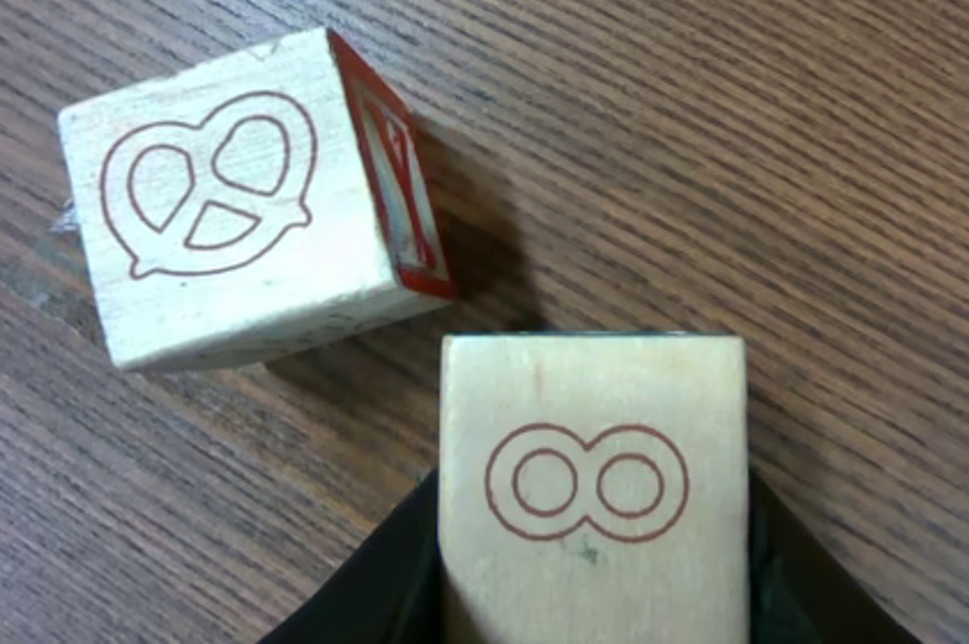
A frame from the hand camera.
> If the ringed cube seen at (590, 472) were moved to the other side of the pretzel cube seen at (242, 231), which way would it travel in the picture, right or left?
Left.
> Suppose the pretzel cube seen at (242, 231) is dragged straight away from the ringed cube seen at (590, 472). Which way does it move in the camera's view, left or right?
Left.
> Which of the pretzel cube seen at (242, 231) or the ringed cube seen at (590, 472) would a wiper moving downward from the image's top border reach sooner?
The pretzel cube.
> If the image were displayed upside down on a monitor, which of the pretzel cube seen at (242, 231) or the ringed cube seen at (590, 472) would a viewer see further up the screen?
The ringed cube.
